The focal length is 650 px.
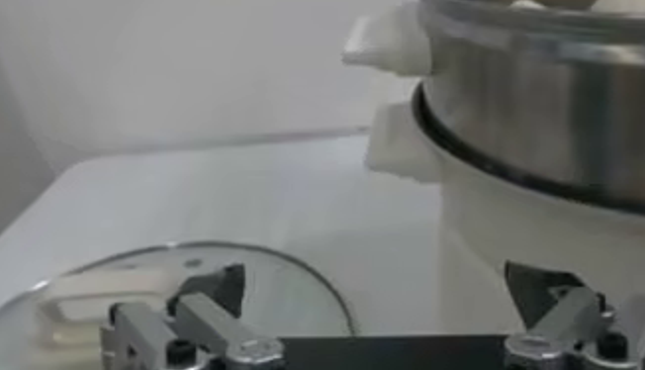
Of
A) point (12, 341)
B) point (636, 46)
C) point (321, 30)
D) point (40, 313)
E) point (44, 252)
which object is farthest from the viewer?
point (321, 30)

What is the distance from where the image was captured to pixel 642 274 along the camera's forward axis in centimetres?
25.1

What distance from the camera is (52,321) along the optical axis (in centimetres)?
40.4

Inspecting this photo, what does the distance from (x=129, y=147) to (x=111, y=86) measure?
2.93 inches

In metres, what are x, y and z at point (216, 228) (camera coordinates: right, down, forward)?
(-0.092, 0.037, 0.575)

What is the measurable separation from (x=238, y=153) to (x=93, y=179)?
15.5cm

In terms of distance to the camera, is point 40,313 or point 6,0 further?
point 6,0

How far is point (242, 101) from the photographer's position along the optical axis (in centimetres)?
72.0

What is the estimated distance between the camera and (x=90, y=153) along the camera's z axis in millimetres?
761

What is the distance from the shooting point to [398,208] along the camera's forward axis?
56.3 cm

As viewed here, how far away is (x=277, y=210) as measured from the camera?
58.7 cm

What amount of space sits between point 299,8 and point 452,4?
42.5 cm

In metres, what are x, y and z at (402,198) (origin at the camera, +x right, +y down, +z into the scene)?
(0.071, 0.011, 0.580)

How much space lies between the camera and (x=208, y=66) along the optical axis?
704mm

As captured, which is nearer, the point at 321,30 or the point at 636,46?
the point at 636,46

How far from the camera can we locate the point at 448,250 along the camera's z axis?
36.8 centimetres

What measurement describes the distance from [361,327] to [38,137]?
49.8cm

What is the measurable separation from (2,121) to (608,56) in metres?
0.71

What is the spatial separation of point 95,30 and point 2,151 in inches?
7.63

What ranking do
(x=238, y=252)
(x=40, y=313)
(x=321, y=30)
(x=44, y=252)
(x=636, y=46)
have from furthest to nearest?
(x=321, y=30)
(x=44, y=252)
(x=238, y=252)
(x=40, y=313)
(x=636, y=46)

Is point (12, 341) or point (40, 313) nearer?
point (40, 313)

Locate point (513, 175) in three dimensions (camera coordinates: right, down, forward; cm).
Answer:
(8.0, -0.4, 26.9)

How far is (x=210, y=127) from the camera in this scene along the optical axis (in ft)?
2.42
